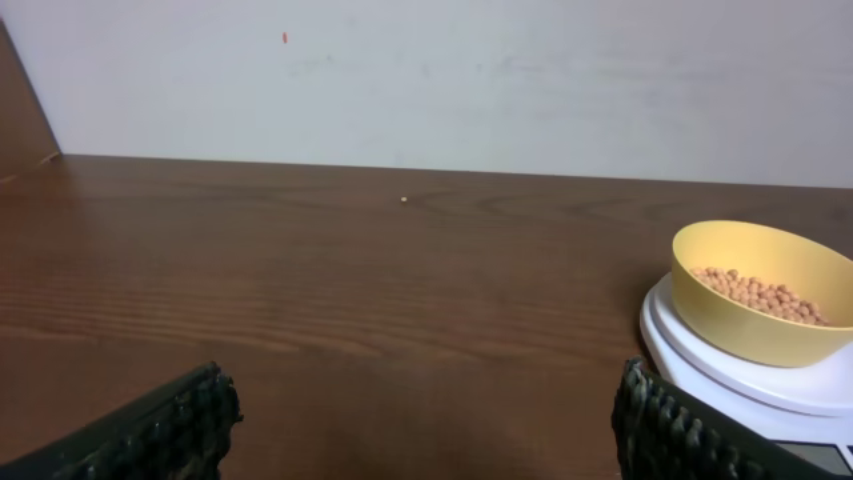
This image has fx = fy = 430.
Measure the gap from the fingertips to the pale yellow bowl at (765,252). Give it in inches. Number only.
13.5
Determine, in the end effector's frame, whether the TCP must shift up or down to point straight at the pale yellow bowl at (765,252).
down
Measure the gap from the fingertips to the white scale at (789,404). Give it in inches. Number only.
10.8
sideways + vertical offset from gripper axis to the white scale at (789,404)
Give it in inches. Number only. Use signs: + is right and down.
[8.4, 5.0]
